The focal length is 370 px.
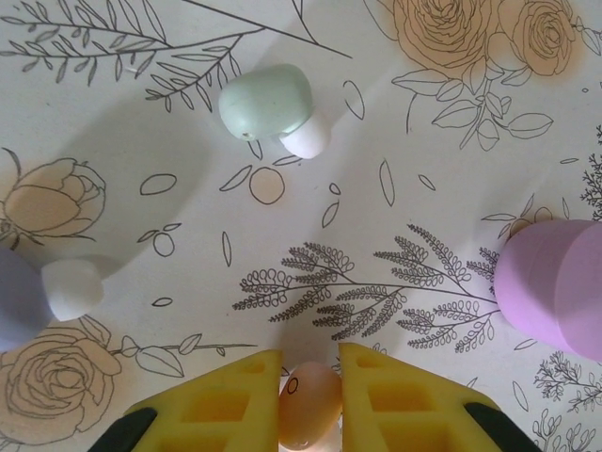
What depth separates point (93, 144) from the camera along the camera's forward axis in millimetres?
79

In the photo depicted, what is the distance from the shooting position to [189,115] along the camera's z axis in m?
0.086

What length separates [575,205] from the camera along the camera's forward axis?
0.132 meters

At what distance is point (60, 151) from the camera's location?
0.254 feet

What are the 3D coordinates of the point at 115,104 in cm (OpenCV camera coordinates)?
(-4.2, -2.7, 8.0)

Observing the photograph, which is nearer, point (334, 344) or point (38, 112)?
point (38, 112)

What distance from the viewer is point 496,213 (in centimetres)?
11.9

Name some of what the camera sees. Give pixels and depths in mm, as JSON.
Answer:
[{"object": "mint earbud", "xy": [266, 103], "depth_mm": 80}, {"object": "lilac case", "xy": [556, 287], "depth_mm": 97}, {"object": "table", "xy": [189, 216], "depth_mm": 87}, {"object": "lilac-blue earbud", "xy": [43, 297], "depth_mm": 68}, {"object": "peach-pink earbud", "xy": [308, 404], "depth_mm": 85}]

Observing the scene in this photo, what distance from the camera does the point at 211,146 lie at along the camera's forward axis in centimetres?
8.8

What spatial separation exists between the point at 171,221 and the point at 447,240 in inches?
3.16

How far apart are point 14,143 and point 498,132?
0.130 metres

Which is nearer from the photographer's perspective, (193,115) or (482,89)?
(193,115)

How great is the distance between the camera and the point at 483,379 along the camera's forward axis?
122 millimetres

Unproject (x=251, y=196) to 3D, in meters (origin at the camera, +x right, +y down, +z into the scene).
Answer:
(-0.013, -0.007, 0.092)

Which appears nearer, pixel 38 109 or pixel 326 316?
pixel 38 109

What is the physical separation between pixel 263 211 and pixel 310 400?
47 mm

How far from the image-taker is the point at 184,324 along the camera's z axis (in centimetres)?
8.8

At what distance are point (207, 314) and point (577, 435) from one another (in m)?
0.149
